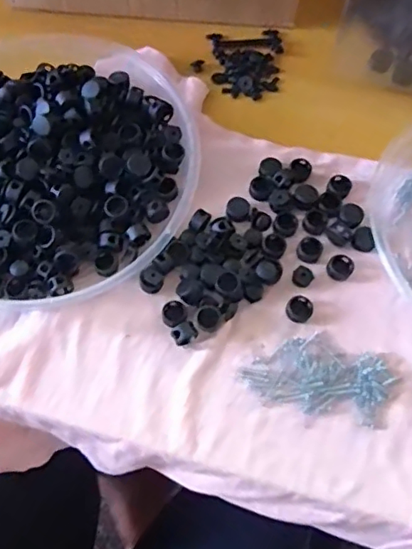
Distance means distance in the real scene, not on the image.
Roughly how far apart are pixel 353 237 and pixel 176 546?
0.291 metres

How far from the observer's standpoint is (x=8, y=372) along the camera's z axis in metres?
0.364

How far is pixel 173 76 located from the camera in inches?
18.10

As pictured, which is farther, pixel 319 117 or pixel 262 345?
pixel 319 117

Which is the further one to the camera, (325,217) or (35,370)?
(325,217)

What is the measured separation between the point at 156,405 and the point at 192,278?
0.294 ft

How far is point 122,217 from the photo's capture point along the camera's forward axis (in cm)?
39.3

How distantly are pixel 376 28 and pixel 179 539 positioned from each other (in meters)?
0.463

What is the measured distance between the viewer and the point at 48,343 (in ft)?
1.230

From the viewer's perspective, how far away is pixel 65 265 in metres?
0.378

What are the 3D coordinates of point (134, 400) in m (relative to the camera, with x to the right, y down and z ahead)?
(-0.048, 0.081, 0.367)

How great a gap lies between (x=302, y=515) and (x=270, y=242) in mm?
179

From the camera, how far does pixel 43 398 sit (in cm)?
36.2

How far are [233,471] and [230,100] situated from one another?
0.287 meters

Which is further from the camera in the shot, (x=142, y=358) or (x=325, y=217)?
(x=325, y=217)

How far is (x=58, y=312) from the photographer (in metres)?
0.382

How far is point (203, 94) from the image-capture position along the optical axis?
1.513 ft

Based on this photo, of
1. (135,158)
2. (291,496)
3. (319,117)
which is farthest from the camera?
(319,117)

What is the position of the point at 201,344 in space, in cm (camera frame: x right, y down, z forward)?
(-0.5, 4.6, 38.2)

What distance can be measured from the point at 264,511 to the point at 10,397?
7.23 inches

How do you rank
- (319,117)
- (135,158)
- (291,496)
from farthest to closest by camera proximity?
(319,117), (135,158), (291,496)

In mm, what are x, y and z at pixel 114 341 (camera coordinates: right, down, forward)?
(-63, 45, 380)

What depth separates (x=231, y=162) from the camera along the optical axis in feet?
1.410
